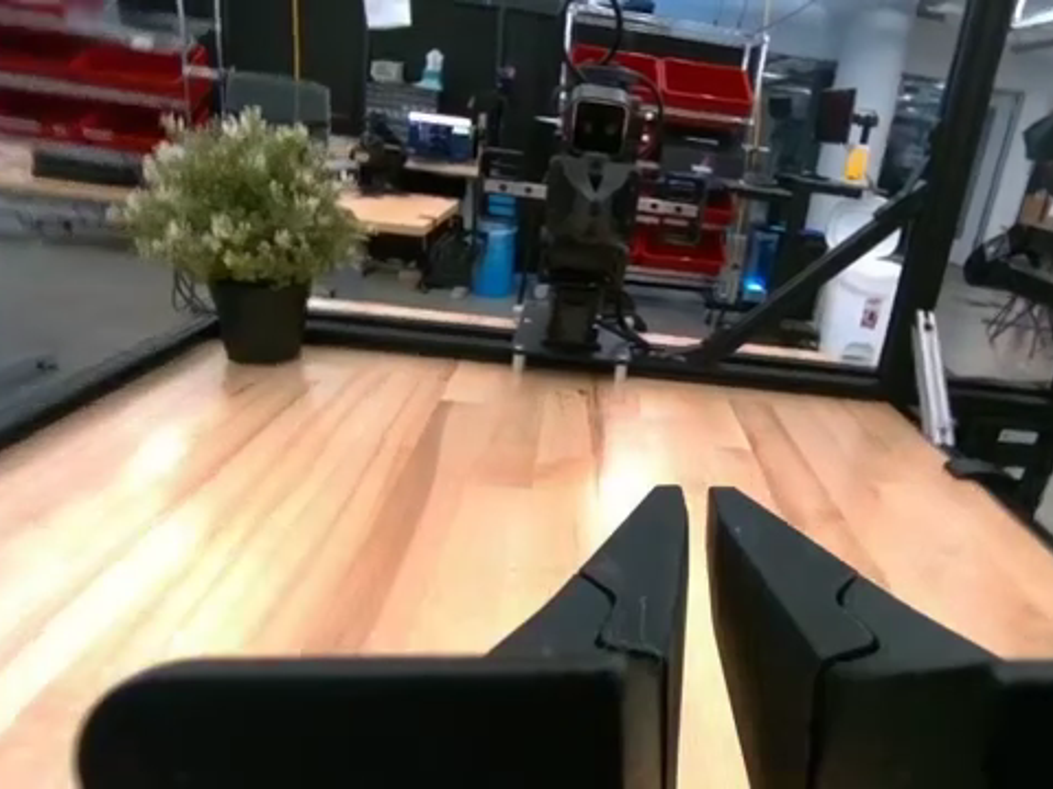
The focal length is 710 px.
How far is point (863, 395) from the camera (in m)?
0.796
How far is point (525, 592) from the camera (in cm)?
39.6
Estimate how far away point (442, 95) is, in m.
4.513
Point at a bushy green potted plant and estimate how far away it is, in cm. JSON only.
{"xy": [246, 209], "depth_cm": 59.2}
